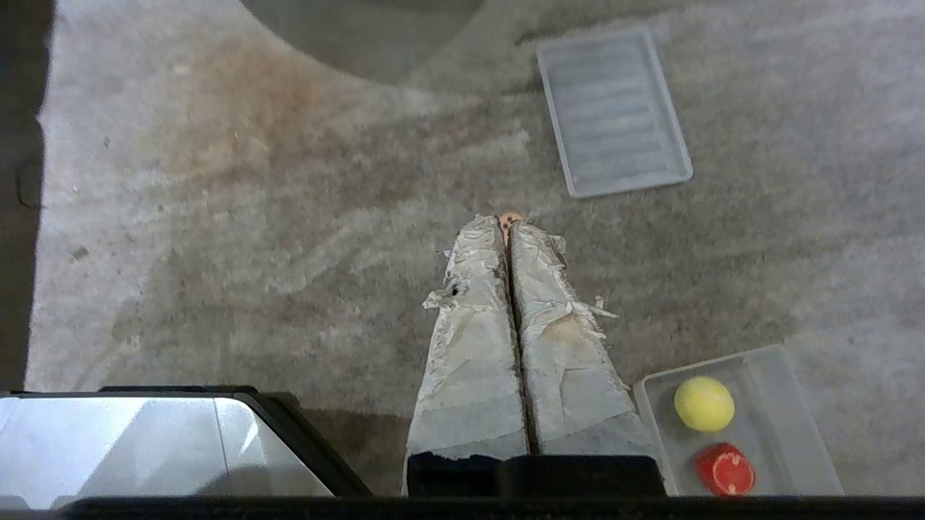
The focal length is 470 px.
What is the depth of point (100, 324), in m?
0.68
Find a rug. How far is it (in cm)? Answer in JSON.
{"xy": [289, 253], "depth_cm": 68.9}
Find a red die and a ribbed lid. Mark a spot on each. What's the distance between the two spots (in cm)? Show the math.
Red die: at (725, 469), depth ≈ 53.0 cm
Ribbed lid: at (613, 112), depth ≈ 71.0 cm
Gap across the image ≈ 47.5 cm
Depth gap = 71.0 - 53.0 = 18.0 cm
Total distance = √(gap across the image² + depth gap²) = √(47.5² + 18.0²) = 50.8 cm
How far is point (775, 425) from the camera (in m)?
0.57
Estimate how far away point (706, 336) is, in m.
0.62
